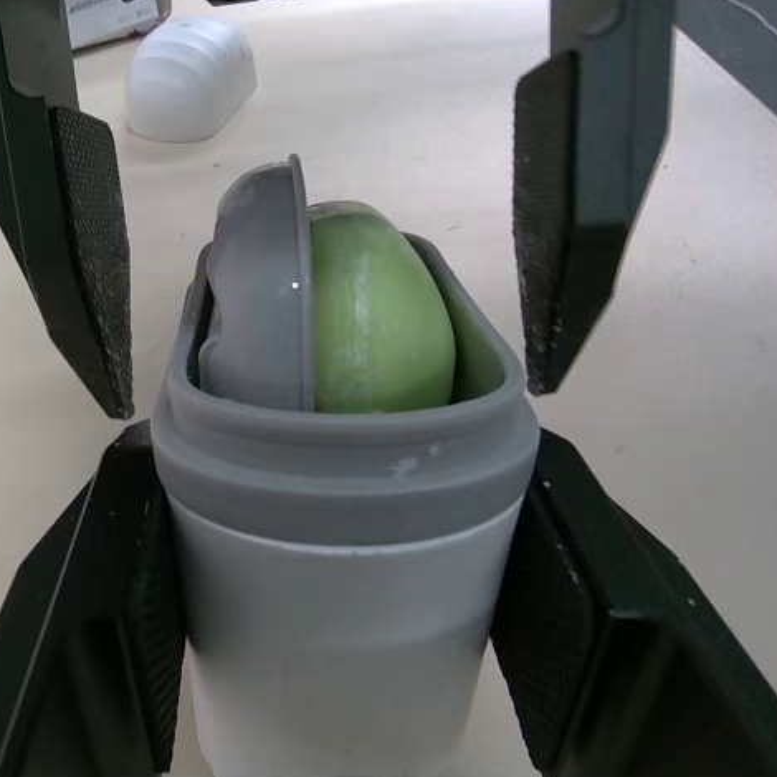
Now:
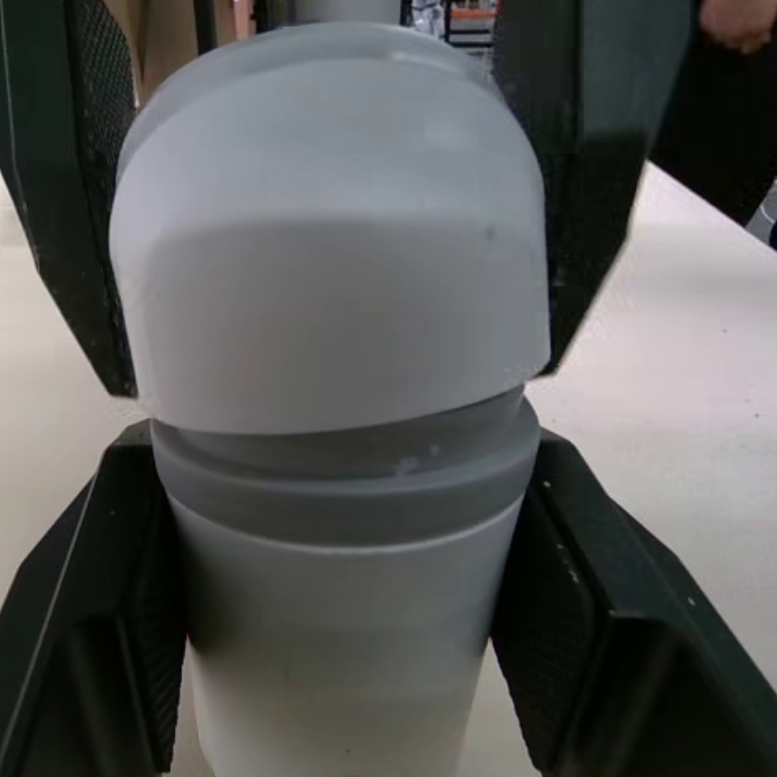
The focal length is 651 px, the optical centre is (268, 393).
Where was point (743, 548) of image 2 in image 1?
[750, 434]
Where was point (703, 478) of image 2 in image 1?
[707, 357]
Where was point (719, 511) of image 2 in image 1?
[725, 395]
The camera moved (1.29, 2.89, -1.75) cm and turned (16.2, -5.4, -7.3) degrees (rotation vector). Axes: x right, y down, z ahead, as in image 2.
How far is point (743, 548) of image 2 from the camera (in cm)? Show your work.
In image 1: (750, 434)
Lens distortion: too large to triangulate
Estimated depth ~ 14.5 cm
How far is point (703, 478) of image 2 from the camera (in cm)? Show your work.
In image 1: (707, 357)
Lens distortion: small
Corrected for the turn = (707, 357) rotated by (-16.2, 5.4, 7.3) degrees = (811, 616)
Parallax in y = 616 - 478 = 138 px
Pixels from centre = 616 - 393 = 223 px
Depth = (focal length * move down - pixels from centre * move ahead) / parallax = (651 * 2.89 - 223 * (-1.75)) / 138 = (1881.39 - (-390.25)) / 138 = 2271.64 / 138 = 16.5 cm
